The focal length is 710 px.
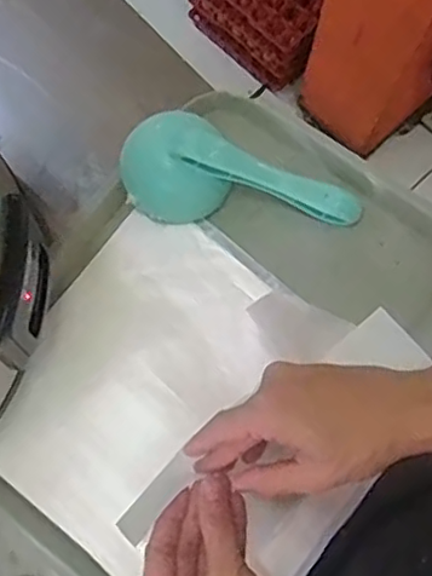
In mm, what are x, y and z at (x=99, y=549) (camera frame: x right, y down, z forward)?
(-89, 199, 548)

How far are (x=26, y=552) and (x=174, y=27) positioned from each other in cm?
140.7

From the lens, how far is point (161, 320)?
23.01 inches

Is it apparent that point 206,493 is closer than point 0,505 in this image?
Yes

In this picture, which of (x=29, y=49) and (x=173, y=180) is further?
(x=29, y=49)

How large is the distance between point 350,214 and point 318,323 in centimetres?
12.5

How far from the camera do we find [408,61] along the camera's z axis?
1294 mm

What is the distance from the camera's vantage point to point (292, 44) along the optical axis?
144.3 centimetres

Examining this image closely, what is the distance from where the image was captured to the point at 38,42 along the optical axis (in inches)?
26.35

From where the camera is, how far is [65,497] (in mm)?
557

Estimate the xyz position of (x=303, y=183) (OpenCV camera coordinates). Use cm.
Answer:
(7.3, -8.7, 59.0)

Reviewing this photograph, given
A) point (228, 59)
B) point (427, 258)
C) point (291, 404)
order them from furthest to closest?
1. point (228, 59)
2. point (427, 258)
3. point (291, 404)

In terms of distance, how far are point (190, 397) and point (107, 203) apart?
18.6 centimetres

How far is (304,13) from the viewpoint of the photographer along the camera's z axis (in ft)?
4.769

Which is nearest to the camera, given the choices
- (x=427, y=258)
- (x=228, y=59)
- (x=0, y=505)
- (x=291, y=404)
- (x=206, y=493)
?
(x=291, y=404)

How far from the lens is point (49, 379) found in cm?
57.8

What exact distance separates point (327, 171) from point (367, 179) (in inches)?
1.42

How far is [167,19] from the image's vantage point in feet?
5.541

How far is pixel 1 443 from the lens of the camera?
0.562 meters

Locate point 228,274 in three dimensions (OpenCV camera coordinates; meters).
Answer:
(0.010, -0.012, 0.601)

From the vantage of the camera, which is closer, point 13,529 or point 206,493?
point 206,493

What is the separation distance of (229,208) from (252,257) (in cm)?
4.7

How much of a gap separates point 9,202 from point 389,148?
1257 millimetres
